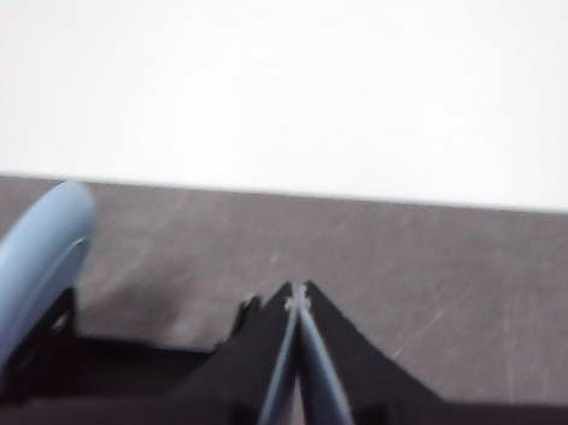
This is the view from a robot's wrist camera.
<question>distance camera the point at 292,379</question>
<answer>12.2 cm</answer>
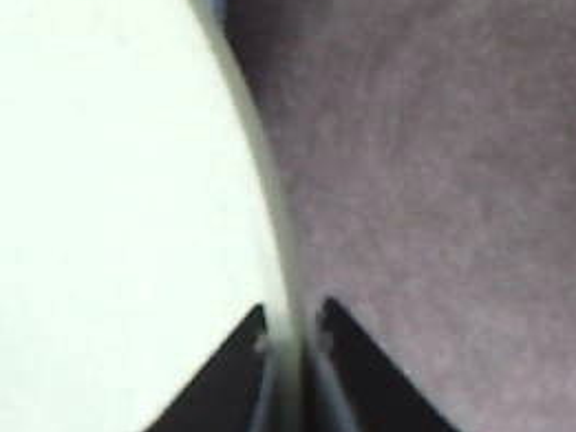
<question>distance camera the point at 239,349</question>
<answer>11.5 cm</answer>
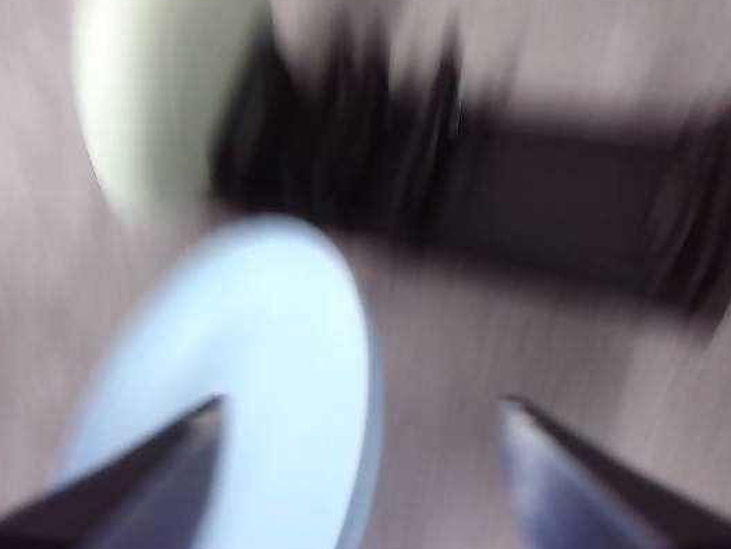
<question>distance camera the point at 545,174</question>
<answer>40.4 cm</answer>
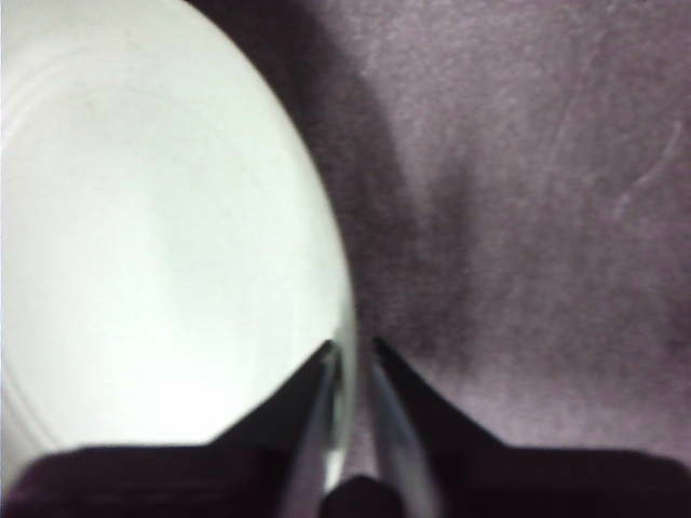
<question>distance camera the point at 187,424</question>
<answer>16.6 cm</answer>
